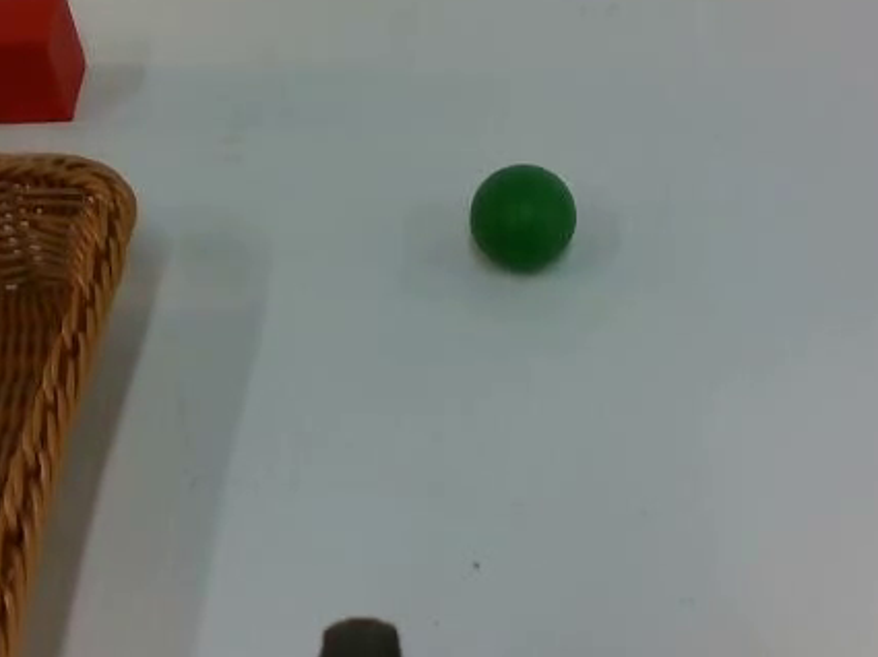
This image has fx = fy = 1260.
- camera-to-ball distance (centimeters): 51.4
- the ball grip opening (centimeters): 4.3
